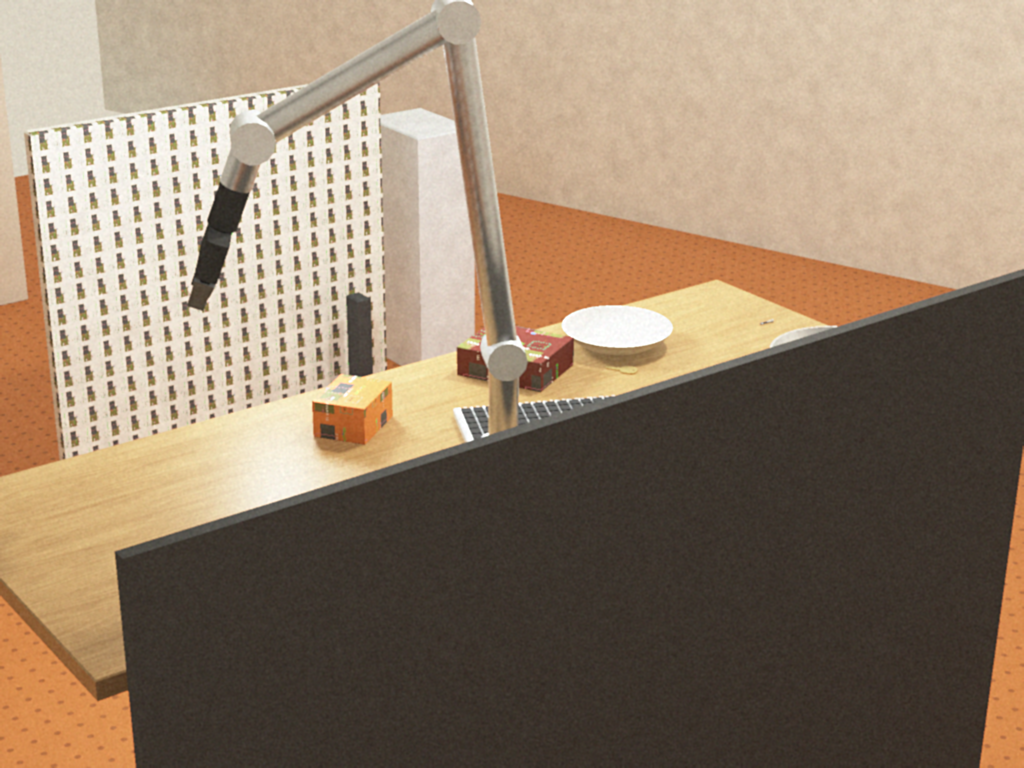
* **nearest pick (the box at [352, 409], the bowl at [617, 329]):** The box
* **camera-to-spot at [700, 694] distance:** 2.5 m
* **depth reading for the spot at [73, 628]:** 2.1 m
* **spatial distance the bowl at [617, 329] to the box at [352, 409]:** 0.6 m
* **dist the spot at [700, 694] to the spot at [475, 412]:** 0.5 m
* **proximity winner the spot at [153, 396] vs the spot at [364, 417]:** The spot at [364, 417]
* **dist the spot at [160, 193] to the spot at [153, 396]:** 0.5 m
